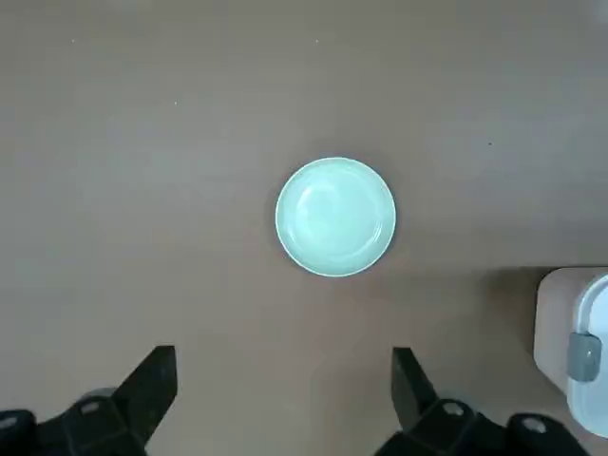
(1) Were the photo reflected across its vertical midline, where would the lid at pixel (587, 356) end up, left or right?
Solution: left
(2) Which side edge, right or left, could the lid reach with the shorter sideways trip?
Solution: right
